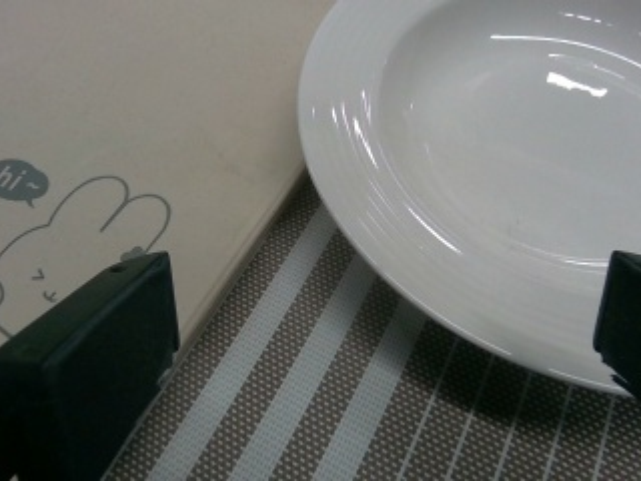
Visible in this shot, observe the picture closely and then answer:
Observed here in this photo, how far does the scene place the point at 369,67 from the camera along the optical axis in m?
0.17

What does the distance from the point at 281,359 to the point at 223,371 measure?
2.0cm

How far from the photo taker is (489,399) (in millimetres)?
139

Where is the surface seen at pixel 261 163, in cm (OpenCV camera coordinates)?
(-2.5, -3.3, 18.7)

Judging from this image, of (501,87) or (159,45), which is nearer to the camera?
(501,87)

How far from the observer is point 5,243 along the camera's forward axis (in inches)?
6.99

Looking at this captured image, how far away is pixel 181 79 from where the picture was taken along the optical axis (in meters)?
0.21

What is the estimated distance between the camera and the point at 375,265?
12.7cm

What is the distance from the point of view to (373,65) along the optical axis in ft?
0.56

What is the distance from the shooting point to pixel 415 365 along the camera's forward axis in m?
0.14

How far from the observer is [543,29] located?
19.6 centimetres

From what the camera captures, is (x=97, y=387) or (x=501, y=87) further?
(x=501, y=87)

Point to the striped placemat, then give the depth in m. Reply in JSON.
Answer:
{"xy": [351, 399], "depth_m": 0.141}

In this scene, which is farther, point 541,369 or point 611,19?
point 611,19

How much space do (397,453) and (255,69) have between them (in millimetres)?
179

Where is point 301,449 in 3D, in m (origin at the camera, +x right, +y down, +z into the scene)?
(-0.006, 0.065, 0.135)

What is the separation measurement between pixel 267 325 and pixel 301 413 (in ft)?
0.10

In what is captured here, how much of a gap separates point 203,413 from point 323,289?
0.188ft

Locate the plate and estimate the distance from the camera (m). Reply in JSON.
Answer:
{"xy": [561, 159], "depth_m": 0.172}
